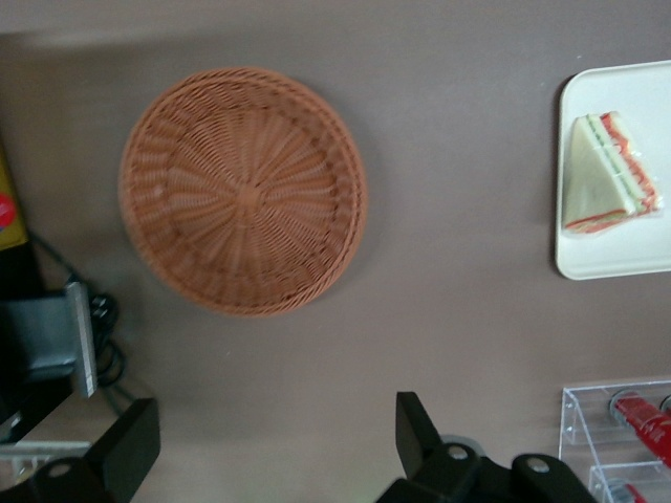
camera to the point at (600, 389) distance pls
Answer in inches.
Answer:
~23.7 inches
camera to the point at (199, 123) distance pls
Answer in inches.
Answer:
~19.5 inches
camera to the point at (641, 267) distance pls
Answer in inches.
Answer:
~21.7 inches
camera to the point at (596, 136) distance pls
Answer in inches.
Answer:
~18.9 inches
camera to the point at (429, 208) distance pls
Answer in inches.
Answer:
~21.1 inches
